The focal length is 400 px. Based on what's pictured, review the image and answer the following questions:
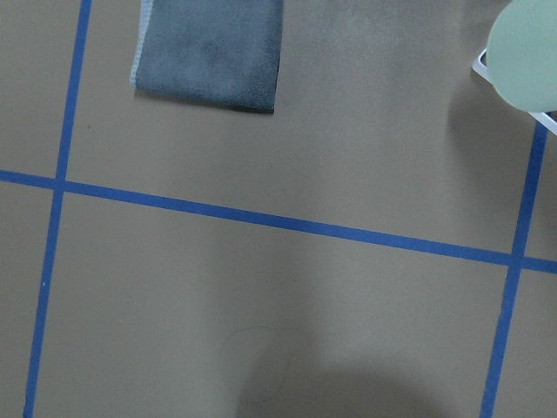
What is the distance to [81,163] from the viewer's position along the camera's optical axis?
1.190 feet

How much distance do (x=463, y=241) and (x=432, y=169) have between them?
6.4cm

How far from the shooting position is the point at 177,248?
35.6cm

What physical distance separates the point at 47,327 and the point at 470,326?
37.4 cm

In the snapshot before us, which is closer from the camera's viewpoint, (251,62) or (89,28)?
(251,62)

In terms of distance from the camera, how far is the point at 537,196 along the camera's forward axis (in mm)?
321

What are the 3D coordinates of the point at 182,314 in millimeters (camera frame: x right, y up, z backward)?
(-86, -95, -357)

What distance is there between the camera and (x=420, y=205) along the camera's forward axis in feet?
1.087

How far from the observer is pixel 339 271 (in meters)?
0.341

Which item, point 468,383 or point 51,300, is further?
point 51,300

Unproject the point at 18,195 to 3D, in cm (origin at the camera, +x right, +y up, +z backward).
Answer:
(-24.1, 1.1, -37.0)

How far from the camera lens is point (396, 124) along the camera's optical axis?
0.331 m

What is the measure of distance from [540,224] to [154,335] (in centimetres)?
33.9

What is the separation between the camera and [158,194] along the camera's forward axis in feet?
1.168

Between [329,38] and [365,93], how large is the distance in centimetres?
5.5

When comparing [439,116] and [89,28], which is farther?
[89,28]

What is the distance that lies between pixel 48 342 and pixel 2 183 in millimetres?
154

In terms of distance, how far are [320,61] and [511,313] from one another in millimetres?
259

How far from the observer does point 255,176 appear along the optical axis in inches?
13.61

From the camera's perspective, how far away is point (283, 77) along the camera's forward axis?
340 mm

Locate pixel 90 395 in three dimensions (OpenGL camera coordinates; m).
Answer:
(-0.174, -0.173, -0.370)
